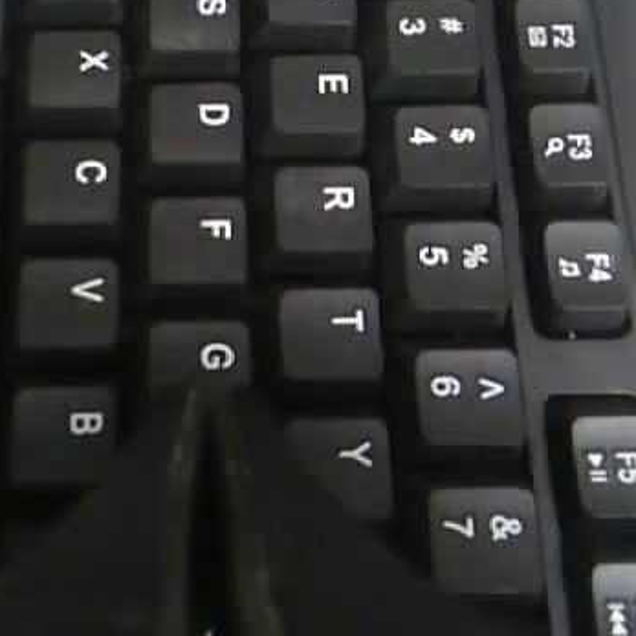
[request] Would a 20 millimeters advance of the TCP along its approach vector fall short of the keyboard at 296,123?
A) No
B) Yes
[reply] B
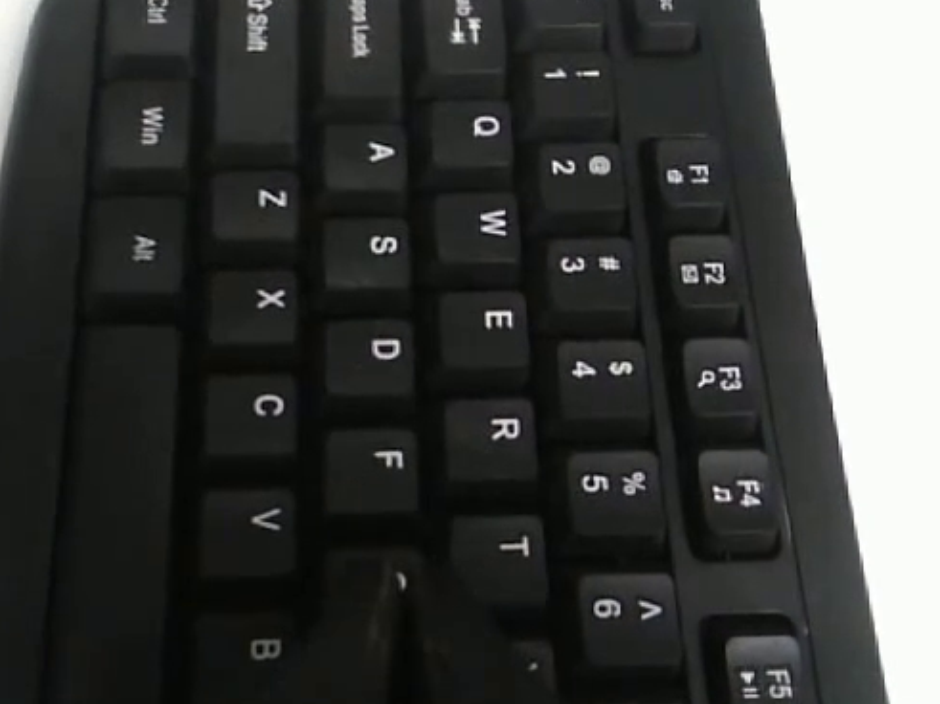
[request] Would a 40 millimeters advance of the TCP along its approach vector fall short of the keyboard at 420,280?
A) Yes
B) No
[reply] A
